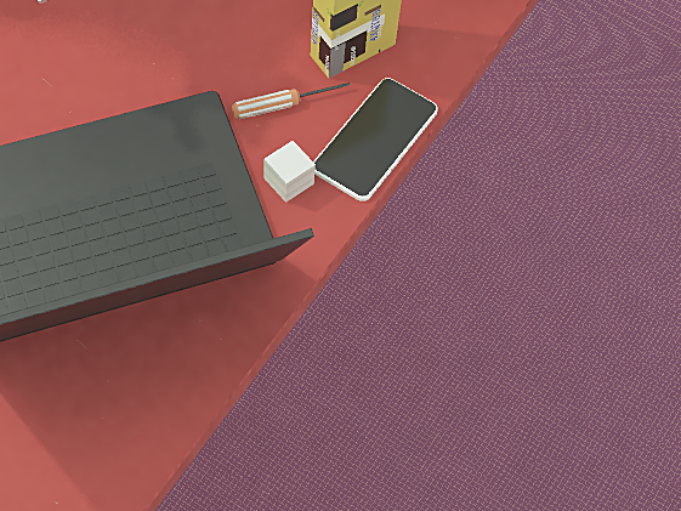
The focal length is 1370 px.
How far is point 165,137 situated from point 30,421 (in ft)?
1.14

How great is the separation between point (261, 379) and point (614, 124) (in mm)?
865

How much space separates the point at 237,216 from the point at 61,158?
0.20 metres

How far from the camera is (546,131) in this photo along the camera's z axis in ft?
8.65

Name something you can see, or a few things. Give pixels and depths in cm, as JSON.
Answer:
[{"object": "cube", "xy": [289, 171], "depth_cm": 143.0}, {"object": "phone", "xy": [374, 138], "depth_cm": 149.2}, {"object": "laptop", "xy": [96, 219], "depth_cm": 141.9}]

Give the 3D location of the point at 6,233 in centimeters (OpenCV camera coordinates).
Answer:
(-34.6, -2.3, 140.5)

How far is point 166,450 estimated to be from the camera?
131.3cm

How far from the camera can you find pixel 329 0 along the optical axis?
1430mm

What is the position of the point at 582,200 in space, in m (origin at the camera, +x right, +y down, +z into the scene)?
(0.449, -0.102, 2.565)

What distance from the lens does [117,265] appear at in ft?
4.57

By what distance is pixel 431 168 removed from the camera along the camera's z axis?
8.476 feet

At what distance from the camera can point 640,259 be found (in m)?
2.51

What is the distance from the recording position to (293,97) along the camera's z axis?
1503 mm

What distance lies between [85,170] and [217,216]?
15.3 centimetres

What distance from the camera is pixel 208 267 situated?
1.21 m
